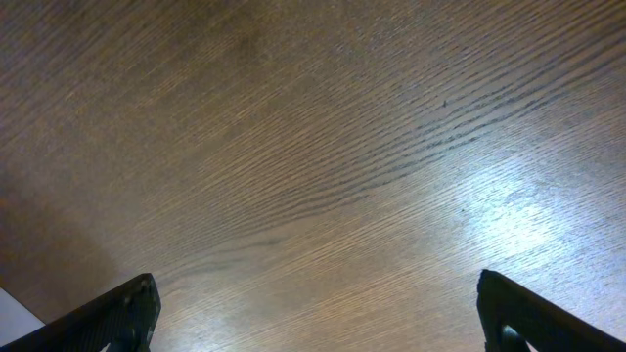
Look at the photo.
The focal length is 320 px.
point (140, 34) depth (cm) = 19.9
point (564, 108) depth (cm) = 19.7
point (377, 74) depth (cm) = 19.8
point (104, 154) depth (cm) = 23.2
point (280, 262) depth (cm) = 25.7
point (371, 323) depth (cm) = 27.5
